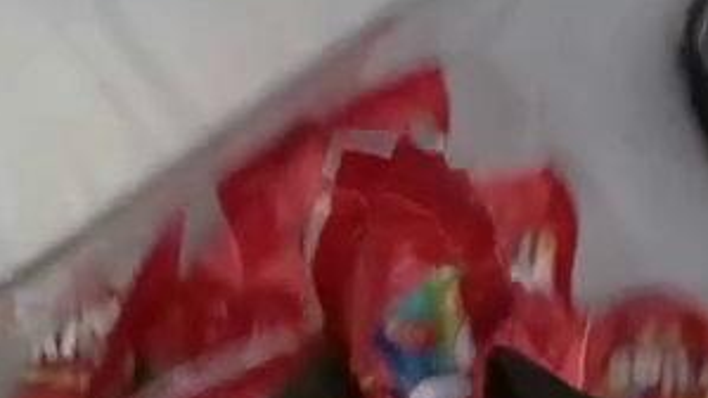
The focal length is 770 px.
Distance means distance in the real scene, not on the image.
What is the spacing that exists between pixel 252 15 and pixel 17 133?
0.086 metres

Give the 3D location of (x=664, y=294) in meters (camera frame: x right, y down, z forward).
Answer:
(0.123, 0.038, 0.301)

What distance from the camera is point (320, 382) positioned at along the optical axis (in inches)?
3.44

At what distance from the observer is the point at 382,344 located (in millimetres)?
96

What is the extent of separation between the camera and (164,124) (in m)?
0.248

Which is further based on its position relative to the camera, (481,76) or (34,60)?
(481,76)

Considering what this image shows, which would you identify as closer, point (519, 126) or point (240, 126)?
point (240, 126)

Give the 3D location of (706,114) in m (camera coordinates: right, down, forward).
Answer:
(0.150, -0.035, 0.326)

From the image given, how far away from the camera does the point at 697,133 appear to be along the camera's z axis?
1.060 feet

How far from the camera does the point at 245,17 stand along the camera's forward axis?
26.5cm

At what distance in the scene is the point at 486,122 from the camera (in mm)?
289

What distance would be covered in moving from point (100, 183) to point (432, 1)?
138 mm

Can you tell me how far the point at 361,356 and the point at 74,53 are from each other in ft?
0.598

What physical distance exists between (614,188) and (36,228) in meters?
0.212

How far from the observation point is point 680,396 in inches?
9.05

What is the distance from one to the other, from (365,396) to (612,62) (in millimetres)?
256

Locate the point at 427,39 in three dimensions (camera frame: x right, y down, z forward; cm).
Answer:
(2.7, -5.8, 28.7)

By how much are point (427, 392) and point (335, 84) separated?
18.8 centimetres

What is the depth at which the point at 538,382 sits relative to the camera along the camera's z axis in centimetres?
8.9

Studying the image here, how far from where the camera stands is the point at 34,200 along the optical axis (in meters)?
0.230
